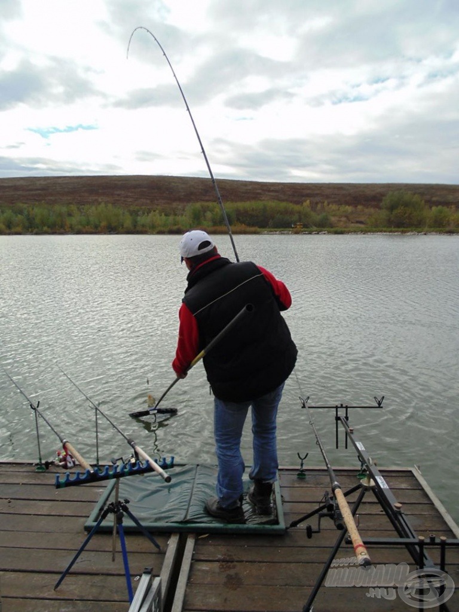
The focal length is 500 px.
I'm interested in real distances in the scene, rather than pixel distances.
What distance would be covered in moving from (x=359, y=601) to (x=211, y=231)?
4780 cm

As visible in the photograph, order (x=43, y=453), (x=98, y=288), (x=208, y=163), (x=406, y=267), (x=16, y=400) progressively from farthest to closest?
1. (x=406, y=267)
2. (x=98, y=288)
3. (x=16, y=400)
4. (x=43, y=453)
5. (x=208, y=163)

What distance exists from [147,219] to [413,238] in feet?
98.2

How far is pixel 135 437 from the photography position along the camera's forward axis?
710cm

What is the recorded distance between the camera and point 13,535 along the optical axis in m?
3.50

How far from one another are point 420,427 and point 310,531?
4.56 metres

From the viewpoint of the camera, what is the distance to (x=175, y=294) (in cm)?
1673

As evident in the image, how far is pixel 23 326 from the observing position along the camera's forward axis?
1266 cm

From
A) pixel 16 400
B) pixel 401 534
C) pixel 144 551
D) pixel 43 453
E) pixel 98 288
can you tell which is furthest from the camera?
pixel 98 288

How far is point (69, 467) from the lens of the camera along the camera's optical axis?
14.8 ft

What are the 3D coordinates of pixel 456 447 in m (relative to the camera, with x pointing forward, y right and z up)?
(6.66, 3.01, -1.88)

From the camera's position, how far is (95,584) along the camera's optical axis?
302 centimetres

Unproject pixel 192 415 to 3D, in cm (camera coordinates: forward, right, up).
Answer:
(775, -58, -168)

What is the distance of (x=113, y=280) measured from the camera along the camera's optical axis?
2083cm

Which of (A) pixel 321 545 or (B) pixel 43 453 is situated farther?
(B) pixel 43 453

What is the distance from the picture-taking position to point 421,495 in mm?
4070

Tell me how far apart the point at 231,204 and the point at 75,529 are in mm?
64343

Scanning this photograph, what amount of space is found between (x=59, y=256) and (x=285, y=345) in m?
30.4

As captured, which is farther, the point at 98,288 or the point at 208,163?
the point at 98,288

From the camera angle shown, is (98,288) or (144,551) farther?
(98,288)

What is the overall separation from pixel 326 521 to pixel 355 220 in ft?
245

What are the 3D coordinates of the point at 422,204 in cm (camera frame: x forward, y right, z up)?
(6278, 2416, 1266)

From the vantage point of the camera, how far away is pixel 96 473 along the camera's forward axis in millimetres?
2908
